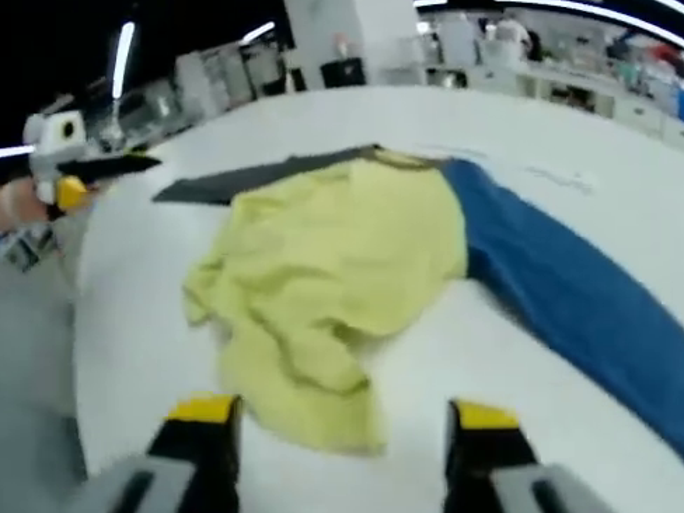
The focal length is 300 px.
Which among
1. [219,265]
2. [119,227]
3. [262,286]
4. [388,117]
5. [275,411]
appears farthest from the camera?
[388,117]

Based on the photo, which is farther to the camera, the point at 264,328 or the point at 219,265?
the point at 219,265

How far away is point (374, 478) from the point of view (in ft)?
0.378

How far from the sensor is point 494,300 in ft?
0.614

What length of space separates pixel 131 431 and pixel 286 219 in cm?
23.3

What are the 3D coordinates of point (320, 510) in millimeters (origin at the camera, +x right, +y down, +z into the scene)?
(-10, 125, 104)

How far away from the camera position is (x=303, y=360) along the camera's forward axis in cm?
15.6

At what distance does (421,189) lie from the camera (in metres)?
0.314

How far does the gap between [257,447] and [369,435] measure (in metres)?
0.065

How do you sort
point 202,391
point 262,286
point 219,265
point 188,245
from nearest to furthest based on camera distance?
point 202,391 → point 262,286 → point 219,265 → point 188,245

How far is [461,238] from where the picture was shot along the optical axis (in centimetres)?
23.5

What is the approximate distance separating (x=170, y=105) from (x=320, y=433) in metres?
6.040

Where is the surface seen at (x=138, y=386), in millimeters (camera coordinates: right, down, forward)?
(-164, 104, 179)

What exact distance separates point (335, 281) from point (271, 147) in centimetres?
48.9

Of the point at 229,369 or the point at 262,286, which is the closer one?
the point at 229,369

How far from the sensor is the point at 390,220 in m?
0.271

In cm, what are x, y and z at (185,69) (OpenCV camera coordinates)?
(-291.5, -354.2, 412.4)

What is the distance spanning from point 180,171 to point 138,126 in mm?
5200

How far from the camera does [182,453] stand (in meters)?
0.062

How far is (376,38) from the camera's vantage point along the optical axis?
7.281 ft

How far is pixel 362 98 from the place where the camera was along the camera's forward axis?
0.903m

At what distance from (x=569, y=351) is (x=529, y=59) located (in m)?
5.478

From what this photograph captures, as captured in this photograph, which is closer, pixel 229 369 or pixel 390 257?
pixel 229 369
